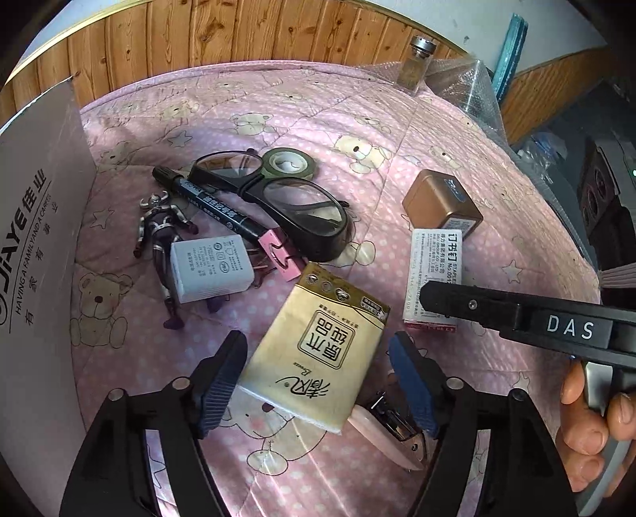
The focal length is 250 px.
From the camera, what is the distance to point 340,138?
0.246 m

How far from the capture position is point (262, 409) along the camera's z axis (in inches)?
4.34

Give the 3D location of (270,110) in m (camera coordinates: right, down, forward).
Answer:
(-0.062, -0.206, 0.264)

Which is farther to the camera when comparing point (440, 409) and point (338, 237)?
point (338, 237)

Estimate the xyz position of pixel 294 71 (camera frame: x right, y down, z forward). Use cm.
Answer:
(-5.2, -43.8, 40.8)

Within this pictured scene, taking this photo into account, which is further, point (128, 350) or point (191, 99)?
point (191, 99)

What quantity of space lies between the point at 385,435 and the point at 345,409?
0.098ft

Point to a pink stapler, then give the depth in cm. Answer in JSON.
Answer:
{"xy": [381, 434], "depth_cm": 10.1}

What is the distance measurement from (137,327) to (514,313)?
194 millimetres

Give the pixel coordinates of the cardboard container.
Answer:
(35, 238)

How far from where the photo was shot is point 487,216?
251mm

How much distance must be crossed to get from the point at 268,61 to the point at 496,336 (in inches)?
24.19

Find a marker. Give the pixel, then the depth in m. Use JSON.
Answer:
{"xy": [210, 203], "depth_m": 0.158}

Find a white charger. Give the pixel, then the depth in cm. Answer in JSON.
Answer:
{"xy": [210, 266], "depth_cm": 12.0}

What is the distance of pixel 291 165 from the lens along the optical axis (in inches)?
8.46

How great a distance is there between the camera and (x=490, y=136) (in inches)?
20.46

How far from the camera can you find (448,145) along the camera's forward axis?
34.4 centimetres

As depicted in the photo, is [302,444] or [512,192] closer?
[302,444]

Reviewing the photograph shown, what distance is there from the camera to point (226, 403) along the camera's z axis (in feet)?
0.265

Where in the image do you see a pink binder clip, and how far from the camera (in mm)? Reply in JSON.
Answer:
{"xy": [282, 253], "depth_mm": 143}

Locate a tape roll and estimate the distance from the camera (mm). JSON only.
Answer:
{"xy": [290, 162], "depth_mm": 216}

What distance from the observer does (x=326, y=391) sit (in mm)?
101

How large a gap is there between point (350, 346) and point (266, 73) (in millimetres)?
532
